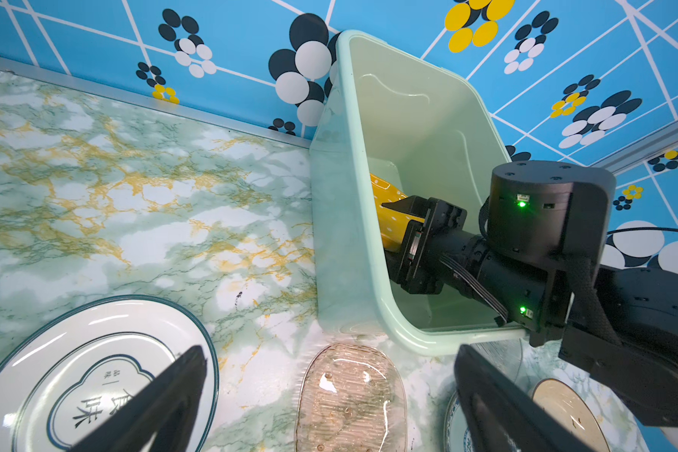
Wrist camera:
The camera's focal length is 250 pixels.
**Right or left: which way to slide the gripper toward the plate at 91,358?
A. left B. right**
A. left

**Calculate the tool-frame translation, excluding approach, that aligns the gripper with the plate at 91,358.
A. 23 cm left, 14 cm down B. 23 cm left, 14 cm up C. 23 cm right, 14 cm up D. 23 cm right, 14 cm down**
A. 23 cm left, 14 cm down

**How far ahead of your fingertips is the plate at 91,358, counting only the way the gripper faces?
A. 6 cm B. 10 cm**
B. 10 cm

